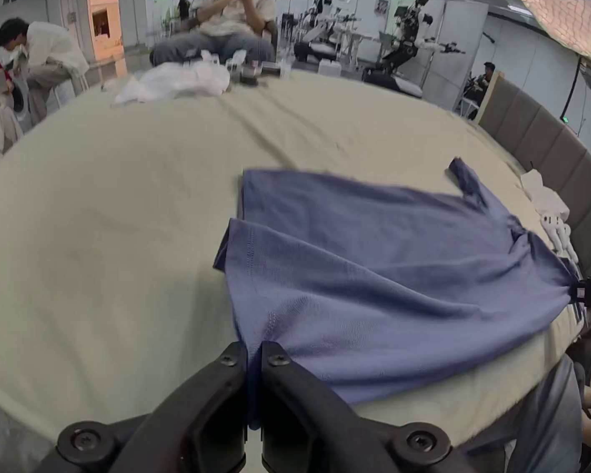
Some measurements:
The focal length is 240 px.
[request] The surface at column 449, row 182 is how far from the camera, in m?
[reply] Maybe 0.442 m.
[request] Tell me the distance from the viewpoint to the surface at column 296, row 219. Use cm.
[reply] Close to 26.1 cm.
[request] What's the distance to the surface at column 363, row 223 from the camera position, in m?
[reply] 0.277 m or so.
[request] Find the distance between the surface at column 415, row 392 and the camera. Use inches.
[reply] The camera is 6.8 in from the surface at column 415, row 392.
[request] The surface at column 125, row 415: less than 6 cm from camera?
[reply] No
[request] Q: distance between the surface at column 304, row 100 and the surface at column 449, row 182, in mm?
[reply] roughly 413 mm
